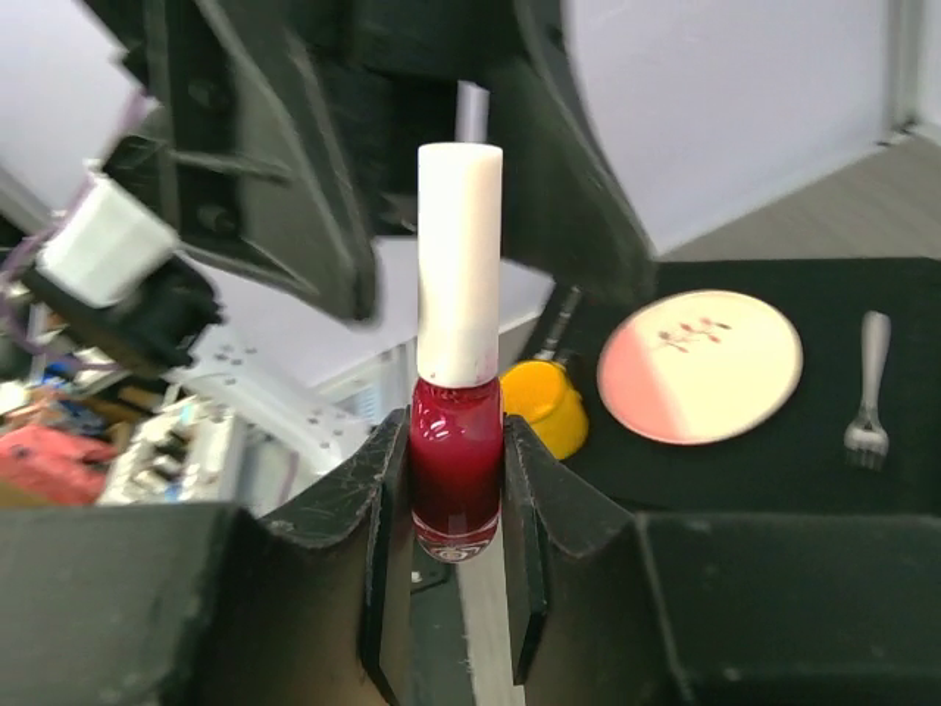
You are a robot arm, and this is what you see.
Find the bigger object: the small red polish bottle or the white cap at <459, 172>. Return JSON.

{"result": "small red polish bottle"}

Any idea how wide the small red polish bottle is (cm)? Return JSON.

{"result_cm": 1.7}

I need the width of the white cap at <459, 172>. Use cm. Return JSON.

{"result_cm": 1.5}

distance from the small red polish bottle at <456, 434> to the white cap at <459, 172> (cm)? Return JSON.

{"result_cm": 5.0}

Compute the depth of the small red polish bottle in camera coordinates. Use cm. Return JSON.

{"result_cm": 11.4}

